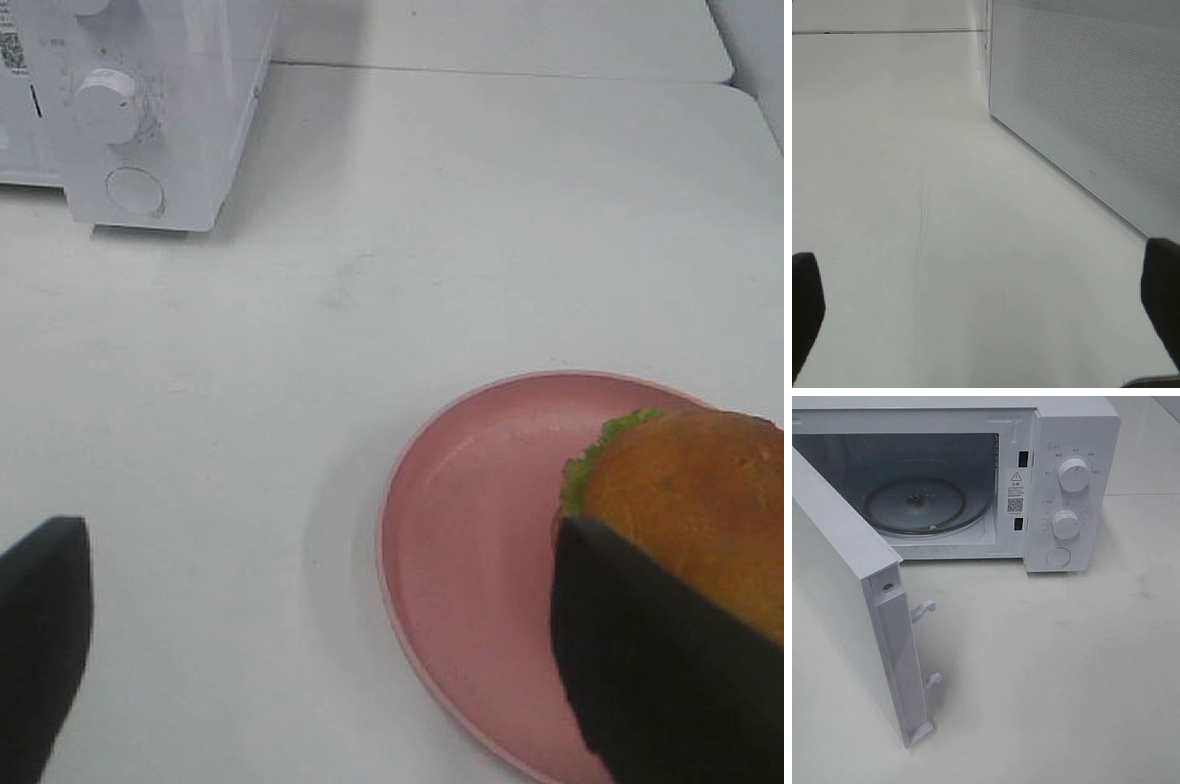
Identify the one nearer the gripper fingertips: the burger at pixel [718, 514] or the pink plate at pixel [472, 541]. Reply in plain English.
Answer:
Of the burger at pixel [718, 514] and the pink plate at pixel [472, 541], the fingers are closer to the burger.
